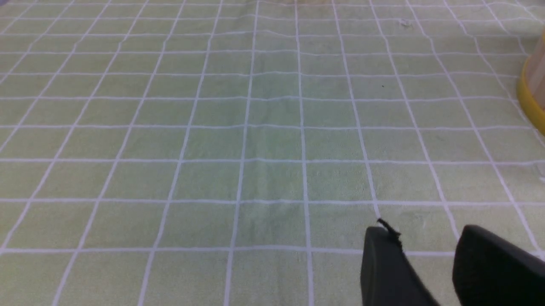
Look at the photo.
> Report the point-to-point distance between the surface at (209, 253) and the surface at (162, 126). Tell me briefly.
~134 mm
> Report the point-to-point distance between the surface at (321, 251) and the surface at (30, 36). Tell me briefly.
~413 mm
> Report the point-to-point distance between the surface at (294, 43) and the surface at (80, 227). Tell me briefly.
~291 mm
> Where along the depth axis is the surface at (80, 227), counting from the camera? Tell me briefly.
Roughly 251 mm from the viewpoint.
> Under 700 mm from the camera, the surface at (162, 126)?
Yes.
